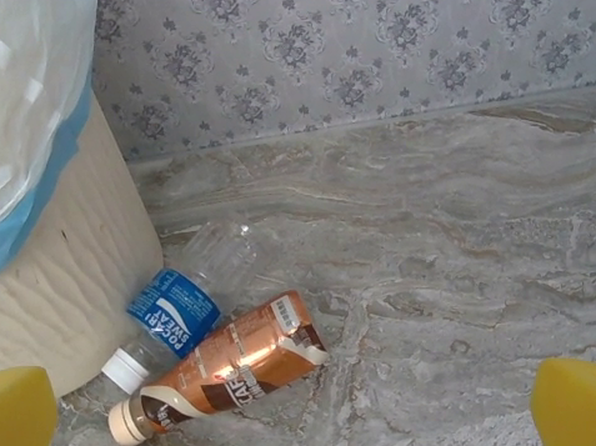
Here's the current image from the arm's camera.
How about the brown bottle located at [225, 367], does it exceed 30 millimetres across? yes
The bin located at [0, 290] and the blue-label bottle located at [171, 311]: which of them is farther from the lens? My answer is the blue-label bottle.
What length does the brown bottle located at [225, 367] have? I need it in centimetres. 16.5 centimetres.
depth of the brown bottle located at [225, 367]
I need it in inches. Approximately 13.3 inches.
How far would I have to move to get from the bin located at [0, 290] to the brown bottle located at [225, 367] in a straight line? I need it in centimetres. I get 15.0 centimetres.
